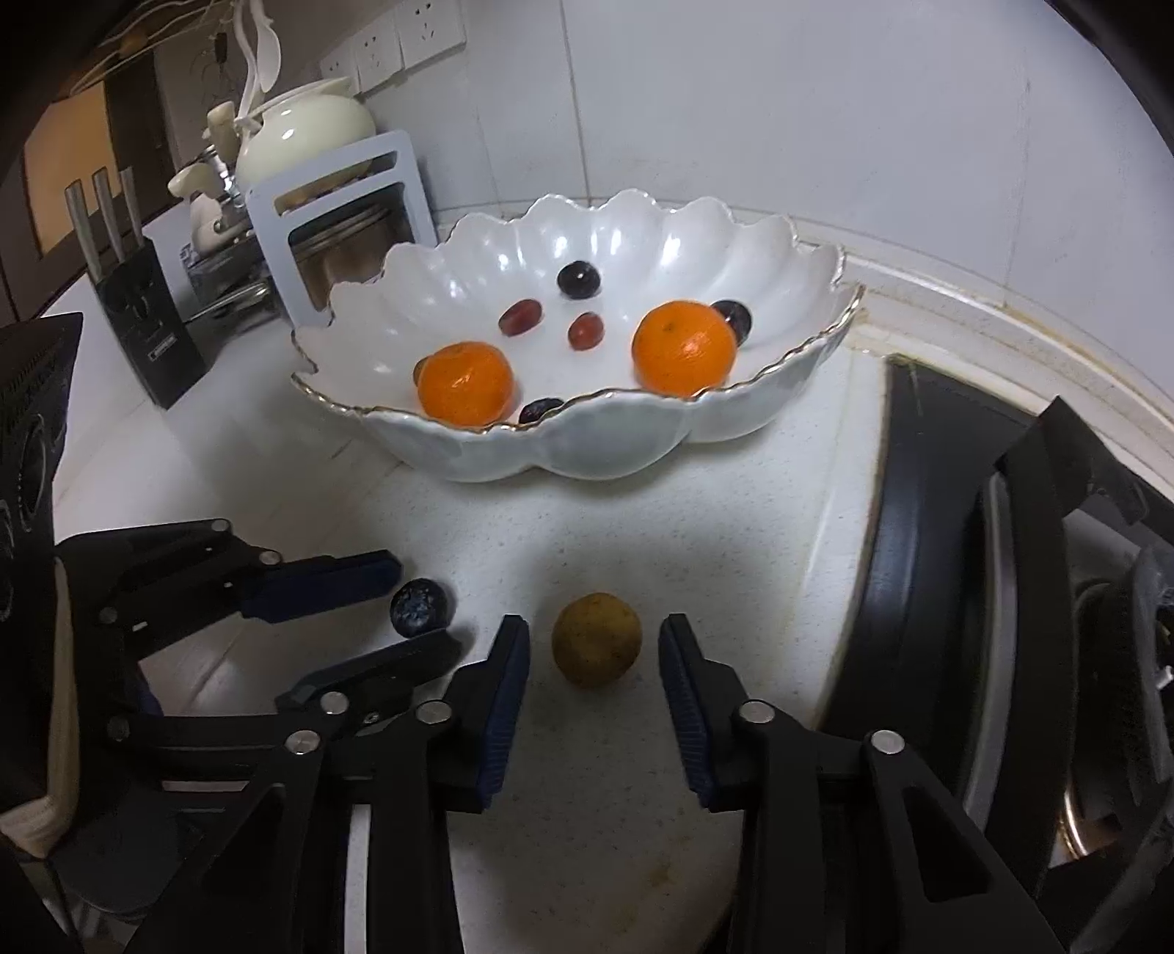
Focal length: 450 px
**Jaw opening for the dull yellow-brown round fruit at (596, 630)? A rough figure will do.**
27 mm

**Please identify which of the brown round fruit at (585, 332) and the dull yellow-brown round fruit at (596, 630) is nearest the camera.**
the dull yellow-brown round fruit

